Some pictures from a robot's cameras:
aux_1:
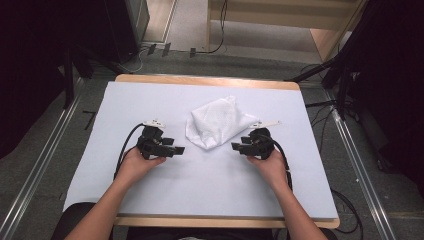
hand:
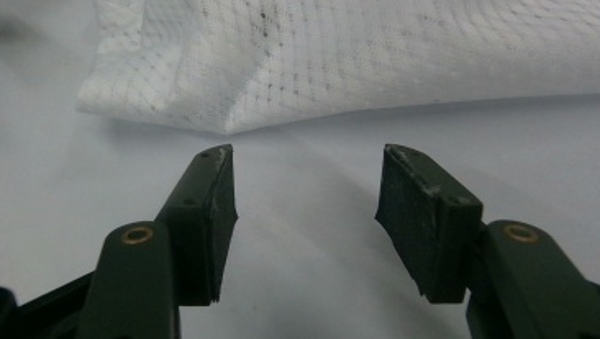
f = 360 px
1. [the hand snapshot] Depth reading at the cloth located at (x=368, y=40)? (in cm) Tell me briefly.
The cloth located at (x=368, y=40) sits about 13.3 cm away.
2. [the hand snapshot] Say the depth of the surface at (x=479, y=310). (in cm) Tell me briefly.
Its depth is about 6.9 cm.
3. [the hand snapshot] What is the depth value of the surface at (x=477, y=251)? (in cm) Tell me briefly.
Close to 7.1 cm.
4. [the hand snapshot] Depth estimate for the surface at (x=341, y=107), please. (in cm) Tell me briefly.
13.6 cm or so.
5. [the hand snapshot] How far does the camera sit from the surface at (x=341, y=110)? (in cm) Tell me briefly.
About 13.7 cm from the camera.
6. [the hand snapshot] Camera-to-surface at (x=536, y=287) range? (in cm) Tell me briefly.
I'd estimate 5.7 cm.
